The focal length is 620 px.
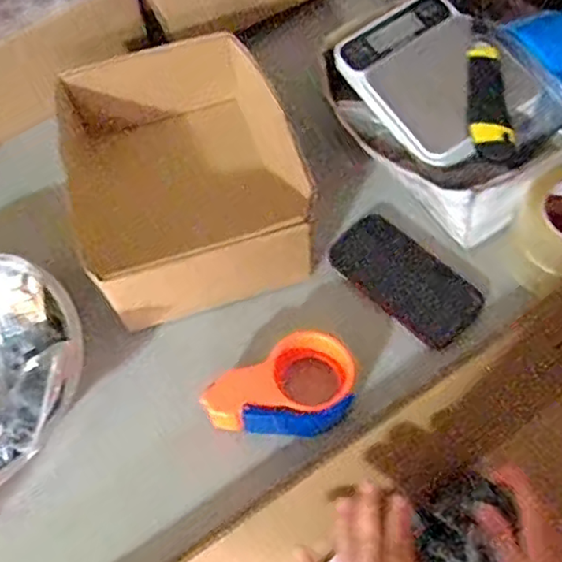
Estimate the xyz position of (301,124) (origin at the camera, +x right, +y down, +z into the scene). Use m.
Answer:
(0.024, -0.182, 0.717)

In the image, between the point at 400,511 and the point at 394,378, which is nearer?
the point at 400,511

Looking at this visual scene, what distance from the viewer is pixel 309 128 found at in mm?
711

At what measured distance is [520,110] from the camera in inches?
25.42

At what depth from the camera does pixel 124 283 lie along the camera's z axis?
620 millimetres

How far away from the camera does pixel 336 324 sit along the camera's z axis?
0.663 m

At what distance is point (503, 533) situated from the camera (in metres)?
0.514

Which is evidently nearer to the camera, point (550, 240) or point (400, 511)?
point (400, 511)

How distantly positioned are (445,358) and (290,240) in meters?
0.200

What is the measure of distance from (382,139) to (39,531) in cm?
53.3

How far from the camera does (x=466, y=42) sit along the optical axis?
701 millimetres

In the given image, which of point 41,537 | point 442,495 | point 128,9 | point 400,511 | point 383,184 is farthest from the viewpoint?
point 128,9

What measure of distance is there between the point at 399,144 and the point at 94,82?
375 millimetres

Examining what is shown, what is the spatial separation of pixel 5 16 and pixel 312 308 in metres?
0.571

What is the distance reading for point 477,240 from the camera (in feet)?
2.153

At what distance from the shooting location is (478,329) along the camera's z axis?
0.627 m

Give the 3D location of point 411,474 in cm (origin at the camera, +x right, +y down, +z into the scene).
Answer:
(11.5, 17.2, 54.8)

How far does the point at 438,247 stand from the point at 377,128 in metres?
0.149

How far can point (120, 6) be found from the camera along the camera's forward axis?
827 millimetres

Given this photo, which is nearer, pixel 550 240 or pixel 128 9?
pixel 550 240

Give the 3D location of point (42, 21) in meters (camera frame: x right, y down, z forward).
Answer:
(-0.311, -0.338, 0.806)

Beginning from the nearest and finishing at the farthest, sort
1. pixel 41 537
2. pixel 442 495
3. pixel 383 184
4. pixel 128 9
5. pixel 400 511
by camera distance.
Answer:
pixel 400 511, pixel 442 495, pixel 41 537, pixel 383 184, pixel 128 9

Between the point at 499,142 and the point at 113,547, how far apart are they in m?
0.552
